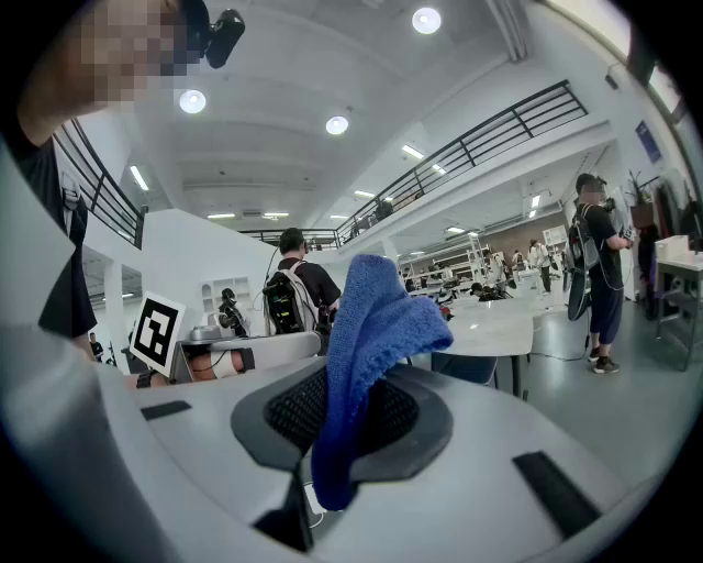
Checking the surface at (253, 186) against the surface at (213, 159), the one with less depth is the surface at (213, 159).
Checking the surface at (247, 205) against the surface at (269, 165), the one with less depth is the surface at (269, 165).
Checking the surface at (398, 223) against the surface at (220, 202), the one with less depth is the surface at (398, 223).
The direct distance between the surface at (213, 159) and the surface at (253, 186) works out to 1.89 m.
